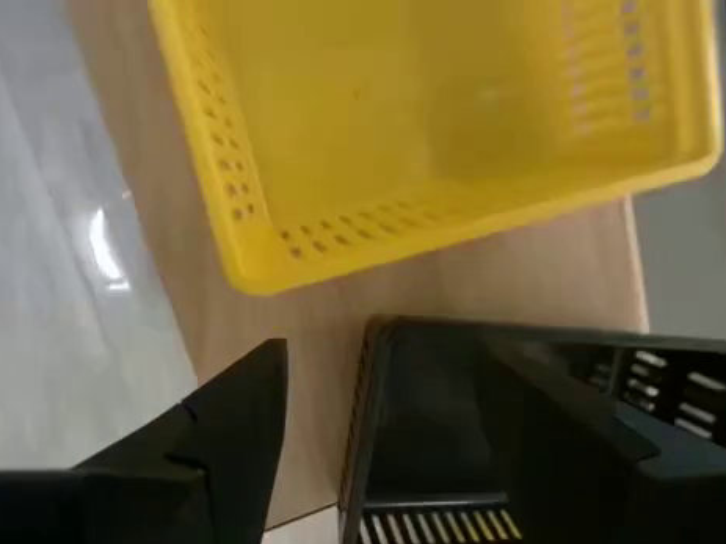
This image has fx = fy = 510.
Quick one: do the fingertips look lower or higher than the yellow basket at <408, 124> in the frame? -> lower
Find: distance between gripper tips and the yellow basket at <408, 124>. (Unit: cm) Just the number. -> 14.3
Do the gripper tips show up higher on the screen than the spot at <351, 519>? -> yes
